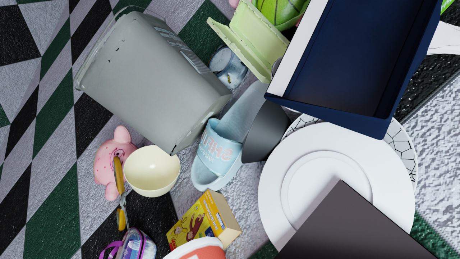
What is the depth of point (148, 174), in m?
0.69
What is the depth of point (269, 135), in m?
0.52
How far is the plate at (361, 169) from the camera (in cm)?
44.2
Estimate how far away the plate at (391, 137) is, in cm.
45.7
